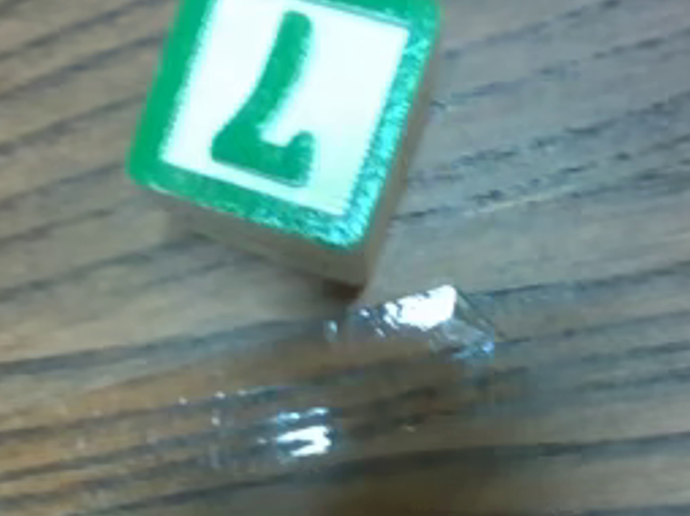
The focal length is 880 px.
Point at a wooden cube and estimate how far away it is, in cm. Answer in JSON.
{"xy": [283, 109], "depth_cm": 10.0}
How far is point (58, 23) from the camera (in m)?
0.137
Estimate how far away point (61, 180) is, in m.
0.136
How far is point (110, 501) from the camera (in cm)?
13.4
